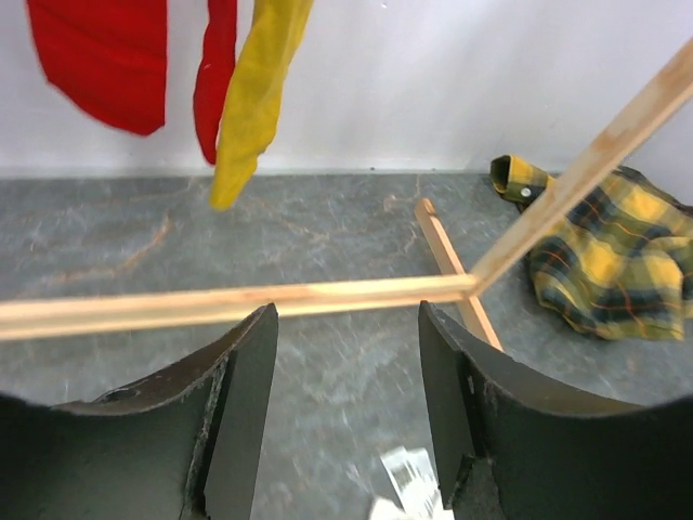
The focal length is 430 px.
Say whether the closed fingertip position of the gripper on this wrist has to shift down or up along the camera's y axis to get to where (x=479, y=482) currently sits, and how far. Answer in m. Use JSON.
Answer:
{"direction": "down", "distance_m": 0.023}

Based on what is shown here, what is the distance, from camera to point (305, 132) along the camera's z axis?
510mm

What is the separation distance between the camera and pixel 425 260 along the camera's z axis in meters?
0.505

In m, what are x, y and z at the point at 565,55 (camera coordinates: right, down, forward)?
(0.284, -0.275, 0.560)

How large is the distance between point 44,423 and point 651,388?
62.4 centimetres

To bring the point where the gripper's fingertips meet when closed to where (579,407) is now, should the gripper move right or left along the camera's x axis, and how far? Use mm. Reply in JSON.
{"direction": "right", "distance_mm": 35}

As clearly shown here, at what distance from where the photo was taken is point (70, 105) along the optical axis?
38.6 cm

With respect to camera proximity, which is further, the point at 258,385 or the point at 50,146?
the point at 50,146

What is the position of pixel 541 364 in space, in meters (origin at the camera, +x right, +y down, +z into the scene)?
(0.211, 0.115, 0.470)

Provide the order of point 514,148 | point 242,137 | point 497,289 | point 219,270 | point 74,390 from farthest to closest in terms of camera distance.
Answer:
point 514,148
point 497,289
point 219,270
point 74,390
point 242,137

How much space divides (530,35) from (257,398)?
55.8cm

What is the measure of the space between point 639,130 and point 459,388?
29.4 cm

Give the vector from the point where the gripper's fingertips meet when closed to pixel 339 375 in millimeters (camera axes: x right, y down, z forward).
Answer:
(-10, 83, 232)

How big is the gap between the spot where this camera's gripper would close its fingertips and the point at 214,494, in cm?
7.7

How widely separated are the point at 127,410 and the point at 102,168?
1.464ft

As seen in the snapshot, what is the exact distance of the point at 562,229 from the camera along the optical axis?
563 millimetres

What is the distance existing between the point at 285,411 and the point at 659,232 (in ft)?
1.774

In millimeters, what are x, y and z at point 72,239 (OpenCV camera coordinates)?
(-249, -19, 372)

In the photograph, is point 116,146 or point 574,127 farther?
point 574,127

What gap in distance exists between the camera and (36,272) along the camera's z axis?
0.344 metres

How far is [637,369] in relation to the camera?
0.518m

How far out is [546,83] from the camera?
58.9 cm

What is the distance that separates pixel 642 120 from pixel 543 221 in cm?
10.7

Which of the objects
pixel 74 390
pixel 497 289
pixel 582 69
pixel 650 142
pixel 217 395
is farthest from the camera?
pixel 650 142

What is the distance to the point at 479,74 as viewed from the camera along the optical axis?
1.751ft

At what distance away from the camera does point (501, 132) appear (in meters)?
0.642

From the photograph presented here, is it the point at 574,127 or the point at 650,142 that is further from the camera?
the point at 650,142
